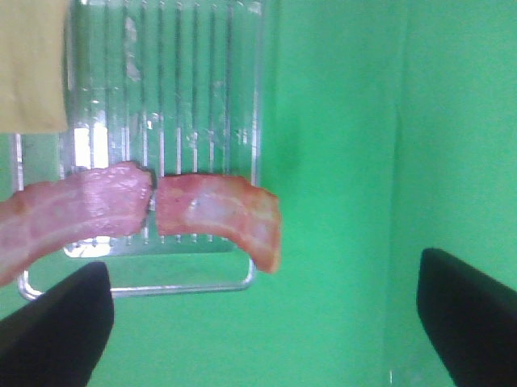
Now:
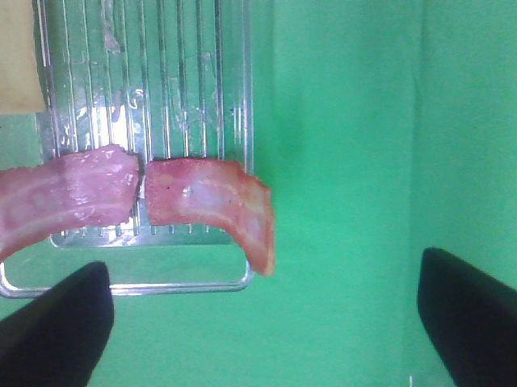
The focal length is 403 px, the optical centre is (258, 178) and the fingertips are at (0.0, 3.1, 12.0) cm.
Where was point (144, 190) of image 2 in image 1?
[154, 203]
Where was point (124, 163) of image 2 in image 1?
[138, 178]
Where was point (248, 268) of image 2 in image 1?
[251, 271]
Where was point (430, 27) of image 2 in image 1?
[410, 63]
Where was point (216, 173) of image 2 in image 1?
[221, 187]
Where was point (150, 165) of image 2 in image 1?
[162, 180]
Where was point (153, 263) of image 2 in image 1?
[162, 268]
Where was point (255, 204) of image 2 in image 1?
[263, 211]
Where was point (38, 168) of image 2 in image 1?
[59, 183]
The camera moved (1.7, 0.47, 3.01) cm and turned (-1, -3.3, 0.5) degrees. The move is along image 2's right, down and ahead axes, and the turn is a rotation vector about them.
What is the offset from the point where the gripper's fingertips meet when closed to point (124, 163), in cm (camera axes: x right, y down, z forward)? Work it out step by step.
In image 1: (138, 178)
Lens distortion: small
Corrected for the turn = (138, 178) rotated by (1, 3.3, -0.5) degrees = (163, 172)
Parallax in x = 163 - 124 = 39 px
Pixels from centre = 163 - 258 = -95 px
Depth = (focal length * move right - pixels from centre * move ahead) / parallax = (403 * 1.7 - (-95) * 3.01) / 39 = (685.1 - (-285.95)) / 39 = 971.05 / 39 = 24.9 cm
Right of the camera = (x - centre x) * depth / focal length = (124 - 258) * 24.9 / 403 = -8.3 cm
Down from the camera = (y - centre y) * depth / focal length = (163 - 178) * 24.9 / 403 = -0.9 cm
Offset = (right, down, depth) - fingertips = (-8.3, -0.9, 24.9) - (0.0, 3.1, 12.0) = (-8.3, -4.0, 12.9) cm
Between the fingers? no
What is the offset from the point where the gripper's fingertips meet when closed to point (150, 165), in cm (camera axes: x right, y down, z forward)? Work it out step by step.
In image 1: (162, 180)
Lens distortion: small
Corrected for the turn = (162, 180) rotated by (1, 3.3, -0.5) degrees = (186, 174)
Parallax in x = 186 - 150 = 36 px
Pixels from centre = 186 - 258 = -72 px
Depth = (focal length * move right - pixels from centre * move ahead) / parallax = (403 * 1.7 - (-72) * 3.01) / 36 = (685.1 - (-216.72)) / 36 = 901.82 / 36 = 25.1 cm
Right of the camera = (x - centre x) * depth / focal length = (150 - 258) * 25.1 / 403 = -6.7 cm
Down from the camera = (y - centre y) * depth / focal length = (165 - 178) * 25.1 / 403 = -0.8 cm
Offset = (right, down, depth) - fingertips = (-6.7, -0.8, 25.1) - (0.0, 3.1, 12.0) = (-6.7, -3.9, 13.1) cm
Between the fingers? no
